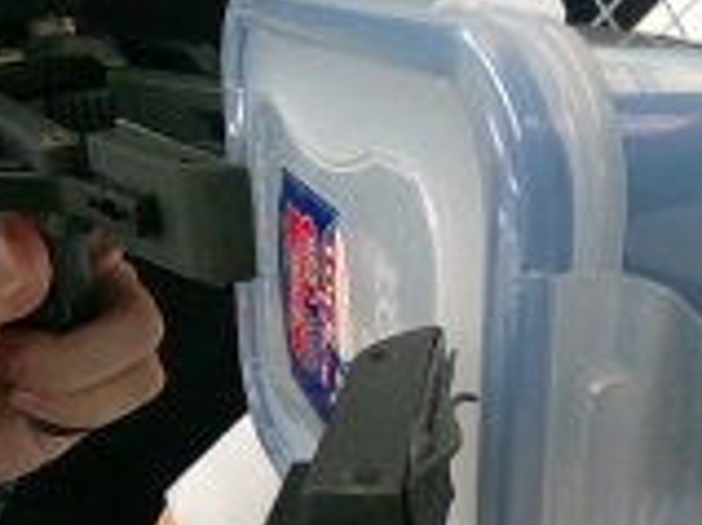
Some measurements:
Guess how far the container at <554, 222> is from the lens. Use cm. No need to be exact. Leave out the unit.
=> 9
What depth does the camera see the spot at pixel <655, 266> at, in cm? No need to be exact. Leave out the unit.
=> 9
Checking: how far is the spot at pixel <152, 90> from my camera right now, in cm? No need to be exact. Leave out the unit.
=> 26
Depth reading at the spot at pixel <381, 196>, in cm? No need to be exact. Leave out the unit.
=> 13
Relative to the camera, is the spot at pixel <205, 108> farther off than the spot at pixel <682, 222>? Return a boolean.
=> True
